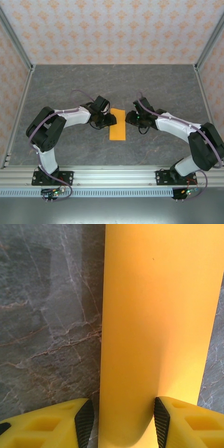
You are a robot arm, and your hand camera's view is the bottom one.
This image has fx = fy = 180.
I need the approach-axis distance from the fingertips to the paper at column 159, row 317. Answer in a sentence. The approach depth from the fingertips to the paper at column 159, row 317 is about 0.009m.
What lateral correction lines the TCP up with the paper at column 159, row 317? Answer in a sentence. With respect to the gripper tips, the lateral displacement of the paper at column 159, row 317 is 0.017m right.
